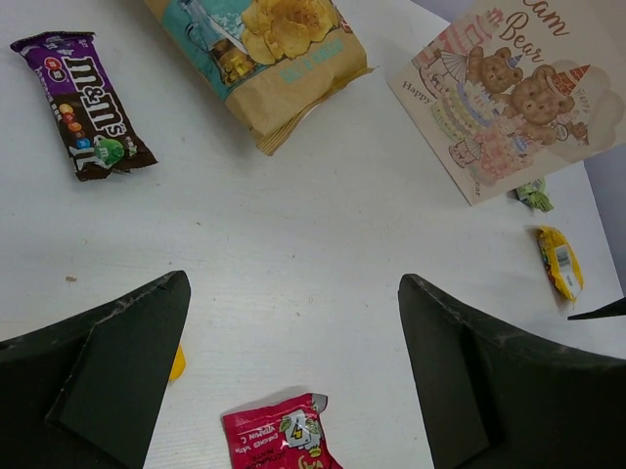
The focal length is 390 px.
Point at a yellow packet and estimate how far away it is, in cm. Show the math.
Pixel: (559, 259)
Edges: (546, 227), (575, 300)
Size in the image = √((575 − 546)² + (300 − 227)²) = 79 px
True size ≈ 11.4 cm
Distance = focal length × true size ÷ size in the image = 390 × 11.4 ÷ 79 = 56.3 cm
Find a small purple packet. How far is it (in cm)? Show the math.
Pixel: (103, 144)
Edges: (48, 32), (116, 170)
Size in the image = √((116 − 48)² + (170 − 32)²) = 154 px
True size ≈ 12.2 cm
Distance = focal length × true size ÷ size in the image = 390 × 12.2 ÷ 154 = 30.9 cm
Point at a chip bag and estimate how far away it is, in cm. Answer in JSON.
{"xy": [272, 58], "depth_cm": 34.4}
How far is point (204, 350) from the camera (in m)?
0.309
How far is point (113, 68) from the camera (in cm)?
34.0
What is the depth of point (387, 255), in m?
0.434
